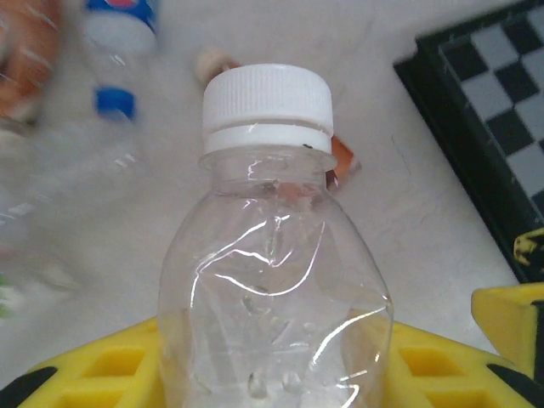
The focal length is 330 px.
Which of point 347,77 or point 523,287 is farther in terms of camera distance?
point 347,77

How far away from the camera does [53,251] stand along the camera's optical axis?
0.846 ft

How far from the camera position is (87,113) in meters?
0.286

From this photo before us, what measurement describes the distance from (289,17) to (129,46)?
6.51 inches

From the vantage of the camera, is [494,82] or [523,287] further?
[494,82]

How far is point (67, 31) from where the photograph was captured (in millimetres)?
299

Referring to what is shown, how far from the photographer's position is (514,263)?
1.028ft

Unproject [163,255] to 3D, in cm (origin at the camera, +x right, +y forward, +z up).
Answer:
(-8.4, 27.1, -4.1)

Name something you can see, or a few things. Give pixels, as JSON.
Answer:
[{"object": "white-capped bottle", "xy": [272, 280]}]

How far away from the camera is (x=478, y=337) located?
0.979ft

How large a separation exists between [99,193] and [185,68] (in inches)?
5.46

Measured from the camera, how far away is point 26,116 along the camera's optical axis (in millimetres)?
256

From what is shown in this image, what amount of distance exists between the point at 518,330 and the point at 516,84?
289 mm

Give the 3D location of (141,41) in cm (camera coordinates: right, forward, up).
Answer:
(-10.3, 27.3, 13.5)

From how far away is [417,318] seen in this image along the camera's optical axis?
11.55 inches

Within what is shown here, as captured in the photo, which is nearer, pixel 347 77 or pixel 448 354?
pixel 448 354

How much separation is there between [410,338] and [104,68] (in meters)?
0.301

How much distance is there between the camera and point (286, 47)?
333mm
